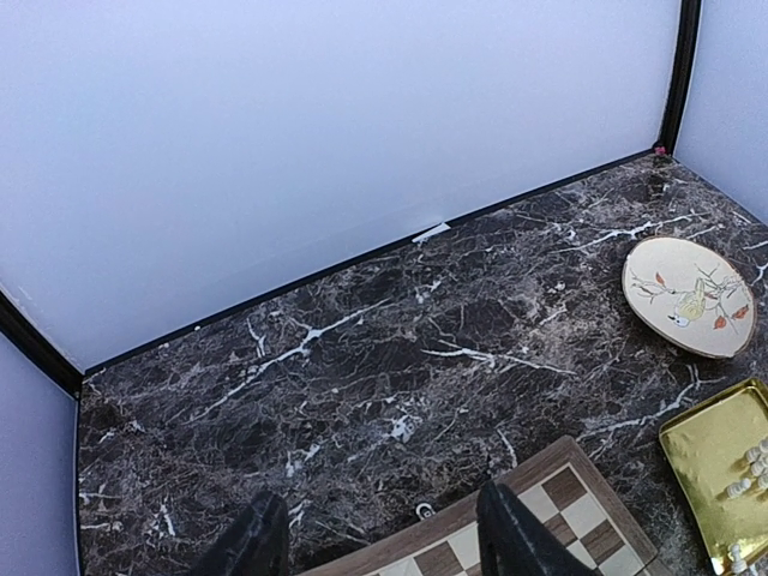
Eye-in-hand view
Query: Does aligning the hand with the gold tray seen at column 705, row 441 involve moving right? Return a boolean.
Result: True
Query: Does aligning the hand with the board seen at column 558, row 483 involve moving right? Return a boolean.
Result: True
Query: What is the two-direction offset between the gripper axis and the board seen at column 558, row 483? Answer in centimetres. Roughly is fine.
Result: right: 15 and down: 19
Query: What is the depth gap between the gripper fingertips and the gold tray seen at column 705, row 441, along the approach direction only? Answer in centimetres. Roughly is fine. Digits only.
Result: 15
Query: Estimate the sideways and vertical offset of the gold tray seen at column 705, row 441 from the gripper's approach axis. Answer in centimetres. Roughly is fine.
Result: right: 33 and down: 18
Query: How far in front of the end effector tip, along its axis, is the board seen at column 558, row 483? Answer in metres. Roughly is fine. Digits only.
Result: 0.15
